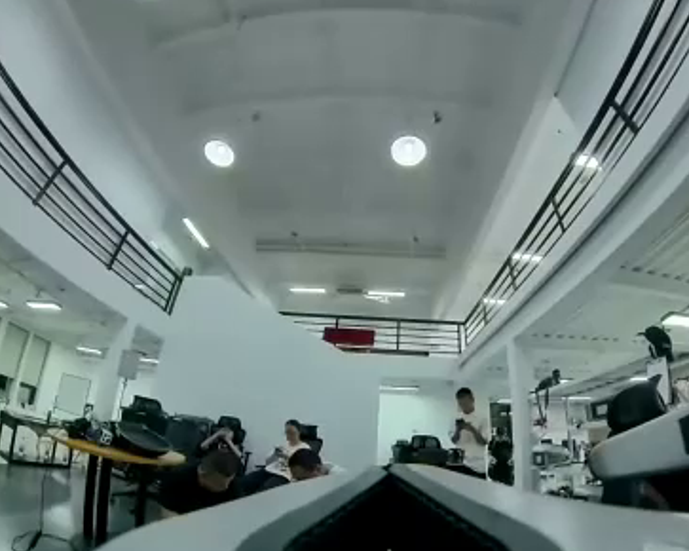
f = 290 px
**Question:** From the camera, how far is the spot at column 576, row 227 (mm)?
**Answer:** Its depth is about 2027 millimetres.

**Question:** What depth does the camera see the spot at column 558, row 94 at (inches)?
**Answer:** Looks like 108.5 inches.

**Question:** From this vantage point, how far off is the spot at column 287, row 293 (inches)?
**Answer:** The camera is 384.5 inches from the spot at column 287, row 293.

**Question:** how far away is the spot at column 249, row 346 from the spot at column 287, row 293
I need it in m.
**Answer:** I'd say 5.354 metres.

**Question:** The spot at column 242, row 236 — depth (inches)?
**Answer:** I'd estimate 299.9 inches.

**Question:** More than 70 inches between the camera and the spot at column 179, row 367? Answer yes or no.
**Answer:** Yes.

